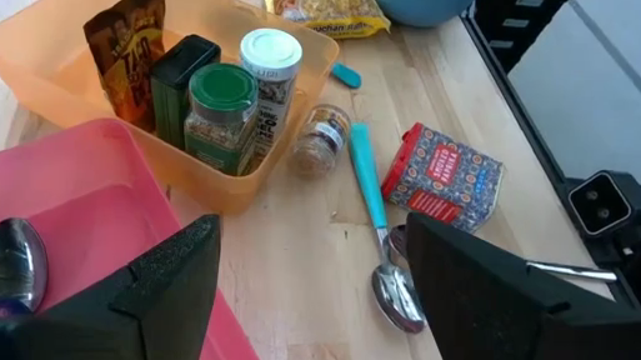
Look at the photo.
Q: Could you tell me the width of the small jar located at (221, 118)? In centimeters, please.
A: around 5 centimeters
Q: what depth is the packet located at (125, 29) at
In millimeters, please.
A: around 290 millimeters
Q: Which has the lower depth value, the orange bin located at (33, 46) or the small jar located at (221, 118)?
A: the small jar
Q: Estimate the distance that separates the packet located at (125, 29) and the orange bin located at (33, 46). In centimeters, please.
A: around 14 centimeters
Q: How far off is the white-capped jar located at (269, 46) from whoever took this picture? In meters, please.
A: around 0.29 meters
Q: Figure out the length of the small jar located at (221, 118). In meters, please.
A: around 0.07 meters
